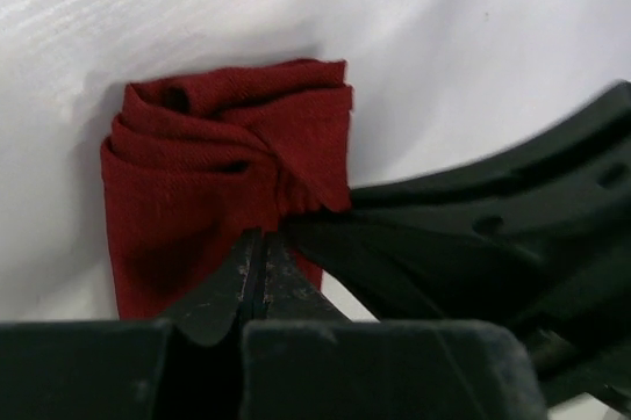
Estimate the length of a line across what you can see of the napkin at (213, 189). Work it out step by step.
True size ≈ 7.8 cm
Edges: (106, 204), (346, 171)
Apparent size = √((346 - 106)² + (204 - 171)²) = 242 px
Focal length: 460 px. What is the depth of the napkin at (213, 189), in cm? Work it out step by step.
Distance from the camera = focal length · true size / apparent size = 460 · 7.8 / 242 = 14.8 cm
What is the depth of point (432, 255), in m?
0.145
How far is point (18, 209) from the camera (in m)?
0.123
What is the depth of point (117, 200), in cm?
12.9
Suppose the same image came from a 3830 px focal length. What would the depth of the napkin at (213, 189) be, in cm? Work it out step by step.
Distance from the camera = focal length · true size / apparent size = 3830 · 7.8 / 242 = 123.4 cm
